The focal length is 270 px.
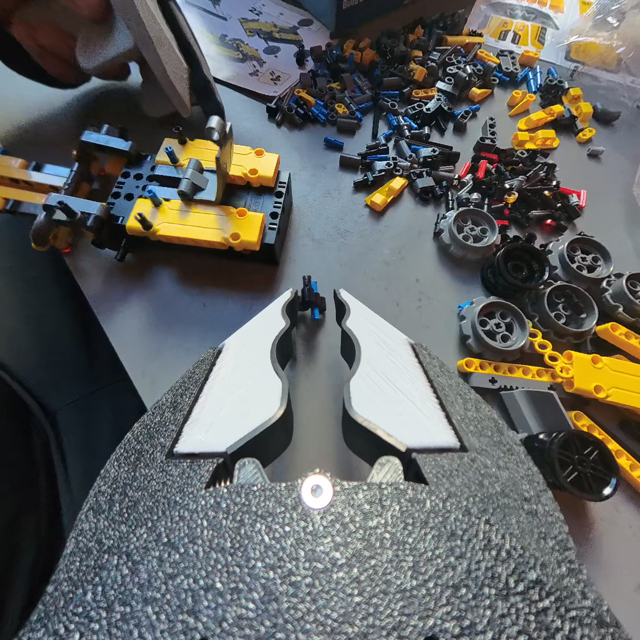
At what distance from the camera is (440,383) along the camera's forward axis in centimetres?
8.1

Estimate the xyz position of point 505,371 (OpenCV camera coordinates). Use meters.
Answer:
(0.104, 0.029, 0.151)

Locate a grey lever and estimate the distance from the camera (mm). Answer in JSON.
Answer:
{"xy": [193, 180], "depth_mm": 147}

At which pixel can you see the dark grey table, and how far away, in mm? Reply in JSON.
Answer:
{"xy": [346, 249], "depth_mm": 184}

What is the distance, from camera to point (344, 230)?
0.189 m

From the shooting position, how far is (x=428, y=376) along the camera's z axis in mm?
83

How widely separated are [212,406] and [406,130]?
24.2 cm

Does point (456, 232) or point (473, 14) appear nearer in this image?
point (456, 232)

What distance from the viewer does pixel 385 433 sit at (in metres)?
0.067

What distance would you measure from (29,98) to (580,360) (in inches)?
17.44

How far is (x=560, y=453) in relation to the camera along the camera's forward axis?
13.0 centimetres

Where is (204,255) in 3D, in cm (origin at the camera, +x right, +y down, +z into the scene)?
(-7.8, -4.4, 18.1)

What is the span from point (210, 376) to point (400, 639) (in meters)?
0.069

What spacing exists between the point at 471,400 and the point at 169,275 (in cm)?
18.0

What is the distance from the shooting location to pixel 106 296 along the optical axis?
169 millimetres

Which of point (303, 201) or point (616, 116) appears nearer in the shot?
point (303, 201)

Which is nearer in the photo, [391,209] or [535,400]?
[535,400]

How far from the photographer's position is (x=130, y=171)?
0.537ft

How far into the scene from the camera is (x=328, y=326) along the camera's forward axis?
16.6 centimetres
